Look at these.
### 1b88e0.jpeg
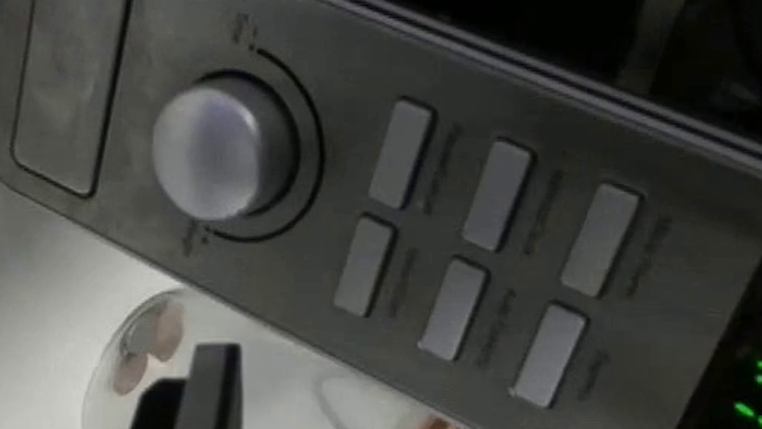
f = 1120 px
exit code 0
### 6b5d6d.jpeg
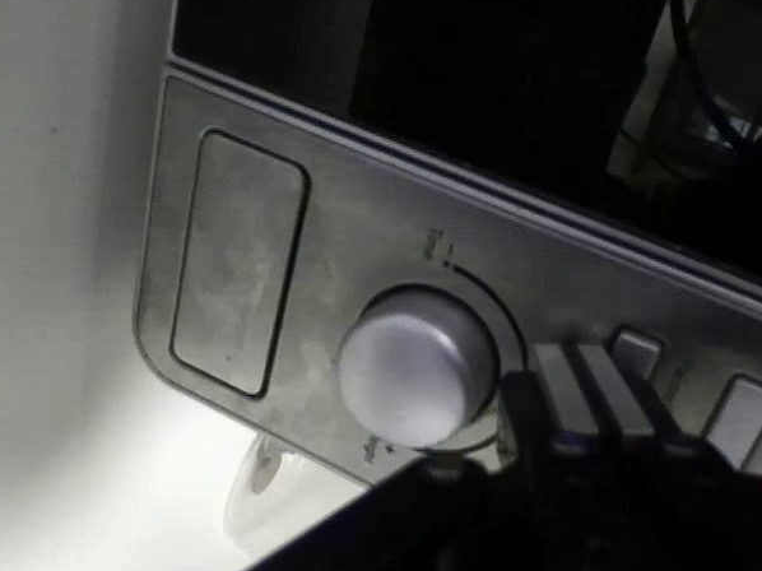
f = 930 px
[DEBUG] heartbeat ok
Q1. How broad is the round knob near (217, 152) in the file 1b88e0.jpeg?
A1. ~3.2 centimetres

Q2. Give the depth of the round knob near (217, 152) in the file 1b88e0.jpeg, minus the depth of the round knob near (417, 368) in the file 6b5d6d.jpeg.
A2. 5.2 centimetres

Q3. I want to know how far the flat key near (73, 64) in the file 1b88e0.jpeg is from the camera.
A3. ~26.2 centimetres

